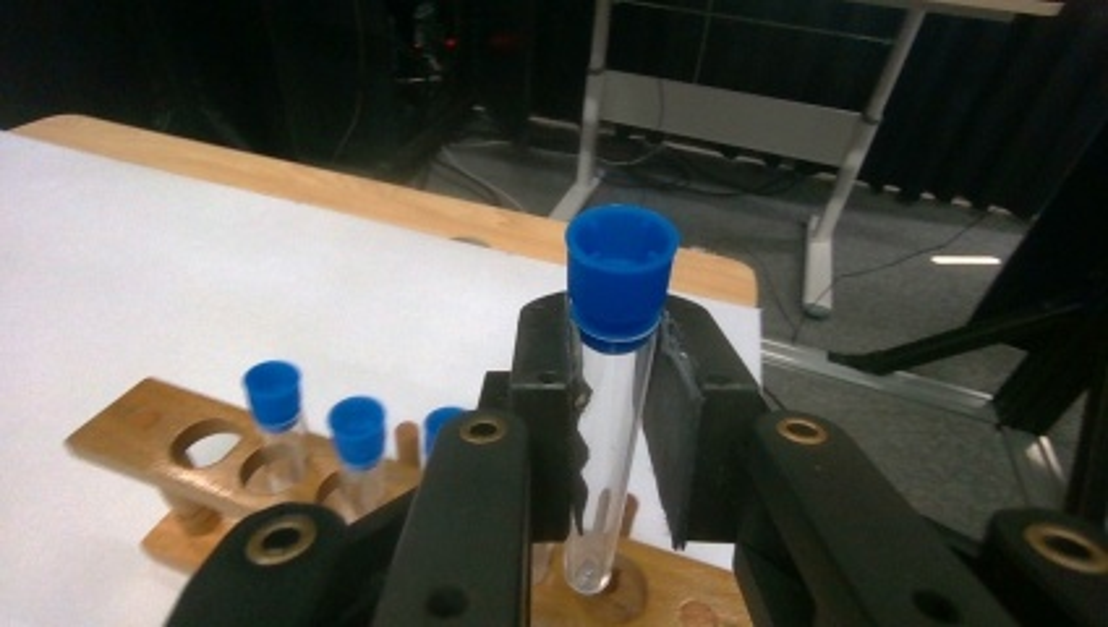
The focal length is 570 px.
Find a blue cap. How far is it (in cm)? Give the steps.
Pixel: (620, 239)
Endpoints: (621, 205), (621, 351)
Size in pixels = 351 - 205 = 146 px
Physical size ≈ 1.9 cm
Depth = focal length × physical size / size in pixels = 570 × 1.9 / 146 = 7.4 cm
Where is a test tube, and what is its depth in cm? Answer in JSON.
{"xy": [270, 382], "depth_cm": 17.4}
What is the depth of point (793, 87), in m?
1.760
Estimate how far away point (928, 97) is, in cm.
178.0
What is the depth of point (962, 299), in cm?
154.4
